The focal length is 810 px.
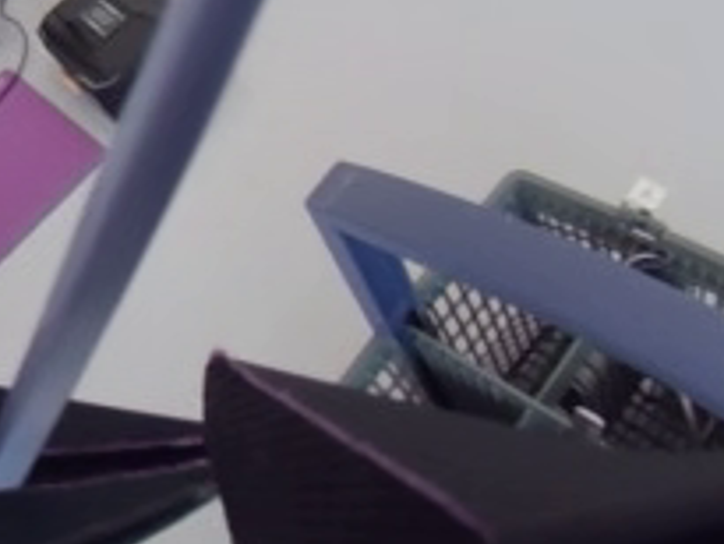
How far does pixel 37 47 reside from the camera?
74.7 cm

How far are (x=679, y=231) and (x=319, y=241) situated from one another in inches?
8.33

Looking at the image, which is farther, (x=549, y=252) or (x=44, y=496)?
(x=549, y=252)

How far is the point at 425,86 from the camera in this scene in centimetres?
51.5

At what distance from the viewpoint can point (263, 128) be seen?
55.2 centimetres

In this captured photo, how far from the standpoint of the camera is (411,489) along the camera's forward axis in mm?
71

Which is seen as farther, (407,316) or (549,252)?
(407,316)

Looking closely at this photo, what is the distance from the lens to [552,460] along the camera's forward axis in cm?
7.9

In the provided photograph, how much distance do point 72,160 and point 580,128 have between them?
0.40 m

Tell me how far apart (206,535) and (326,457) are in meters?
0.34

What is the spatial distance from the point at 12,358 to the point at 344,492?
0.50 m

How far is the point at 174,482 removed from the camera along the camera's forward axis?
4.84 inches

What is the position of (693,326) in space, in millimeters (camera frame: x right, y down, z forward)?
(66, 12, 148)

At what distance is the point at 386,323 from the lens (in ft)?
0.90

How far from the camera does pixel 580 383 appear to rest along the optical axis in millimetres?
266

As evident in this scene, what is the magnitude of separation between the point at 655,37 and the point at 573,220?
0.23 metres

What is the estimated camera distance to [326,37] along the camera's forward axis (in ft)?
1.90

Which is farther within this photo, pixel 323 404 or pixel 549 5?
pixel 549 5

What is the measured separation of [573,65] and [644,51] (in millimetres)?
47

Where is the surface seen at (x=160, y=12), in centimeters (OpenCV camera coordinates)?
(-15.4, -20.5, 59.6)

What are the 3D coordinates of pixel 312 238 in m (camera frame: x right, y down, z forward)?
(-0.030, -0.020, 0.485)

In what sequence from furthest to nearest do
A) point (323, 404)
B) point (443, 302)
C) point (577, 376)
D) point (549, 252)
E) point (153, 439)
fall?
1. point (443, 302)
2. point (577, 376)
3. point (549, 252)
4. point (153, 439)
5. point (323, 404)

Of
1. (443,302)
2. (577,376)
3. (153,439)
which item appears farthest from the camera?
(443,302)
